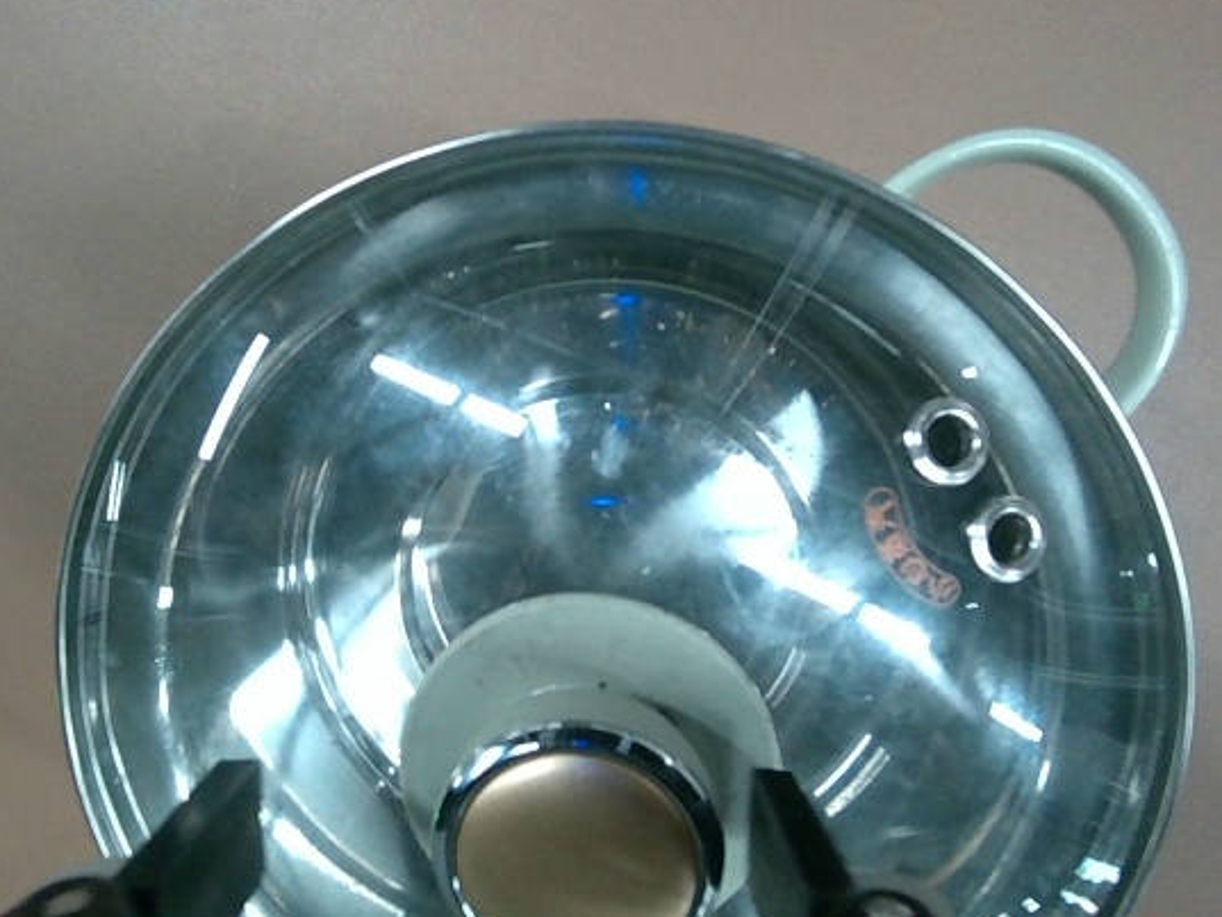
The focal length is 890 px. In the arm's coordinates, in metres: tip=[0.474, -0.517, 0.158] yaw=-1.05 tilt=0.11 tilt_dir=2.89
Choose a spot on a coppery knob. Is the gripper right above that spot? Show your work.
Coppery knob: at (585, 854)
Going straight down, the gripper lands at: (507, 818)
Offset right in the image ≈ 0.017 m
Offset up in the image ≈ 0.005 m, after correcting for the viewing angle (in raw pixels, the point is below the landing spot)
Image right, in the arm's axes = (cos(yaw), sin(yaw)) = (cos(-1.05), sin(-1.05)) = (0.498, -0.867)
Image up, in the arm's axes = (-sin(yaw), cos(yaw)) = (0.867, 0.498)
Move = offset right × image right + offset up × image up = 0.017 × (0.498, -0.867) + 0.005 × (0.867, 0.498) = (0.013, -0.012) m
Goal = tip + move = (0.474, -0.517) + (0.013, -0.012) = (0.487, -0.529) m
Distance to move = √(0.013² + (-0.012)²) = 0.018 m
Lined up (within 0.02 m)? 0.018 < 0.02, so yes
